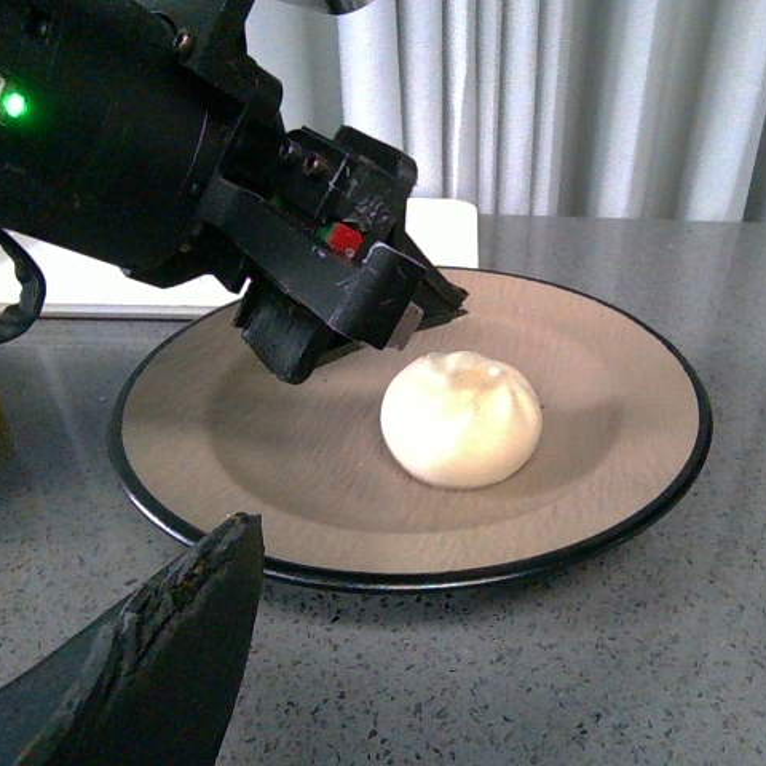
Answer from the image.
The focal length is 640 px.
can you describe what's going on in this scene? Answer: a black robot arm with a gripper is reaching over a plate that holds a pale, round bun. the plate sits on a speckled grey countertop, with light curtains hanging in the background.
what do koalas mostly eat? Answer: koalas mostly eat eucalyptus leaves.
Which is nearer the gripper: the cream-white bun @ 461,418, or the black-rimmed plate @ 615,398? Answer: Should be the cream-white bun.
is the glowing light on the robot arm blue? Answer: no, the glowing light on the arm is green.
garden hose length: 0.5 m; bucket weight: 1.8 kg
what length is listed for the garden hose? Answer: the garden hose is listed as 0.5 m long.
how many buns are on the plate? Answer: just one
